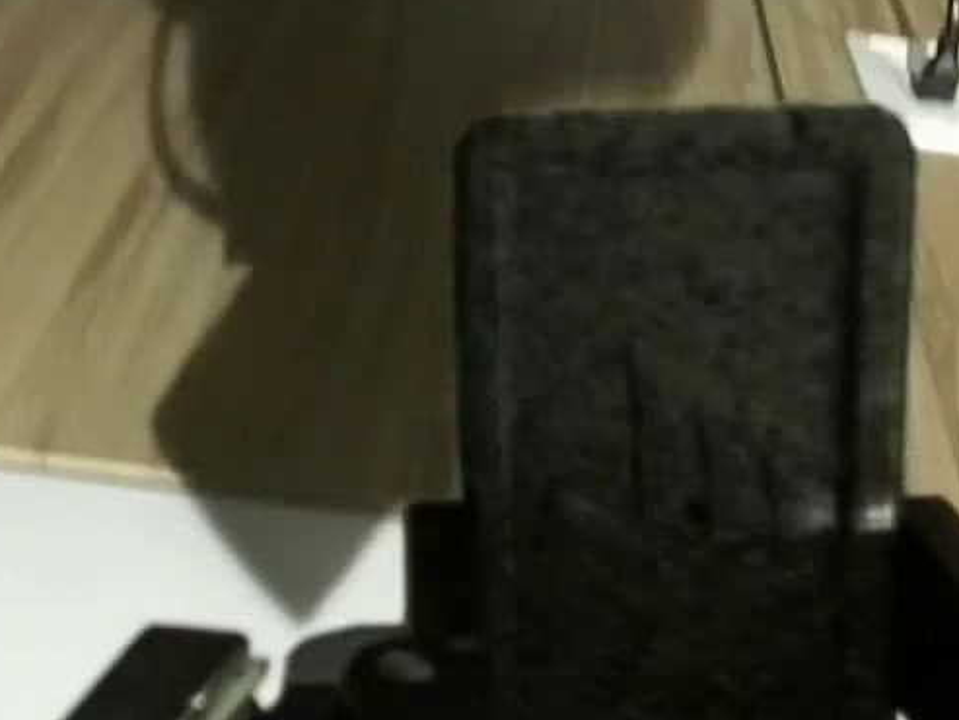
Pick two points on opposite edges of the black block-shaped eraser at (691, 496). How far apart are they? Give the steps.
True size ≈ 5.0 cm
Opposite edges: (462, 494), (896, 499)
Size in the image = √((896 - 462)² + (499 - 494)²) = 434 px
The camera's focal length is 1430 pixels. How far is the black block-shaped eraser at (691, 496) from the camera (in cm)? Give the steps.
Distance from the camera = focal length · true size / size in the image = 1430 · 5.0 / 434 = 16.5 cm
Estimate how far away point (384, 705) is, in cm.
11.8
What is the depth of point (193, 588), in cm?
51.8
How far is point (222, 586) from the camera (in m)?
0.519
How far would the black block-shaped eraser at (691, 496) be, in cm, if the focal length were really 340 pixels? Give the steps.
Distance from the camera = focal length · true size / size in the image = 340 · 5.0 / 434 = 3.9 cm
